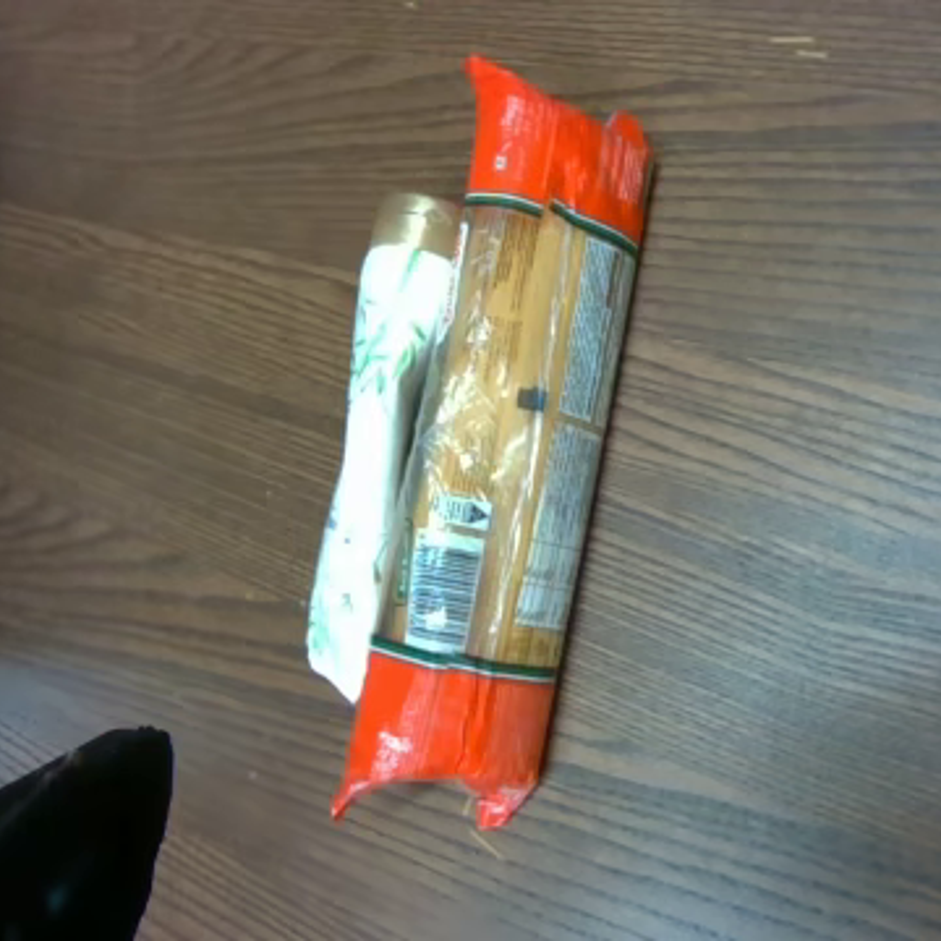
which way to slide the barcode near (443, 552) so it lines up with the gripper, left or right in the photo? Return JSON.
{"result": "right"}
Which 3D move takes the pasta packet near (513, 416) to the barcode near (443, 552), stated as camera left/right, up/down and forward/back distances? (in m) No need to be exact. Count right and up and forward as positive. Return JSON.
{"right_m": -0.03, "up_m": -0.05, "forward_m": -0.01}
how far and which way, in camera directions (left/right, up/down, forward/back), is the white label near (571, 471) from the pasta packet near (513, 416)? (in m) No need to be exact. Positive means right and up and forward. Return JSON.
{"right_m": 0.02, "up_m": -0.02, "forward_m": 0.01}
